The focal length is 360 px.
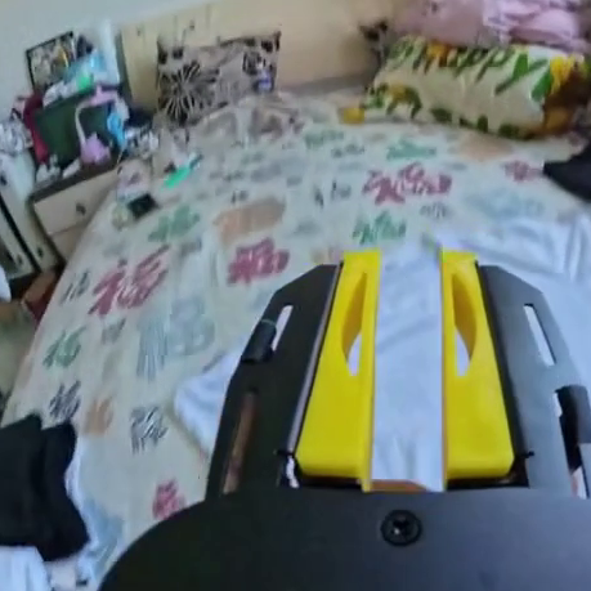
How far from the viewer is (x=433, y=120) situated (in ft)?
3.640

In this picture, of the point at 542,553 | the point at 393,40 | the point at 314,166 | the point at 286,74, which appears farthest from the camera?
the point at 286,74

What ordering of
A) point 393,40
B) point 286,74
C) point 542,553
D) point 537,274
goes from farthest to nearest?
point 286,74 > point 393,40 > point 537,274 > point 542,553

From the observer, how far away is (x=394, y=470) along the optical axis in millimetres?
351

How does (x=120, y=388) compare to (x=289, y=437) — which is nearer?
(x=289, y=437)

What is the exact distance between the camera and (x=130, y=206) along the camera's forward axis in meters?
1.143

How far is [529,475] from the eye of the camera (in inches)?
2.07

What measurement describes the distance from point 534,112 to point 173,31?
184.1 cm

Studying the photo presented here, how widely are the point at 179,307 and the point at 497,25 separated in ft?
4.116

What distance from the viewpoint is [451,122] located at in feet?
3.521

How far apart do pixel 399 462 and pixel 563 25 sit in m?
1.409

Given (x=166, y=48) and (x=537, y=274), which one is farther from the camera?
(x=166, y=48)

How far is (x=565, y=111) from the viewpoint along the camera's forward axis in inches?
32.90

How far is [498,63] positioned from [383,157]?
1.739ft

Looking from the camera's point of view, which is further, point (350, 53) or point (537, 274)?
point (350, 53)

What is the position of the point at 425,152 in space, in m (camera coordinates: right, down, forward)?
(0.356, -0.407, 0.923)

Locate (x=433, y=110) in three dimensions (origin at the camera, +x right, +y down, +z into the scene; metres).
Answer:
(0.465, -0.665, 1.111)

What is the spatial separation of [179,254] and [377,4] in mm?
1834

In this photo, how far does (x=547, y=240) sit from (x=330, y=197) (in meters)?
0.502

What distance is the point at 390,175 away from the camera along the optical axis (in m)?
0.853

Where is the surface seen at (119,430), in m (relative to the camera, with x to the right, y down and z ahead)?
(-0.269, 0.198, 0.506)

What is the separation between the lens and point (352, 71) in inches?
69.93

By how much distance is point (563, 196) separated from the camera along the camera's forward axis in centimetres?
61.8
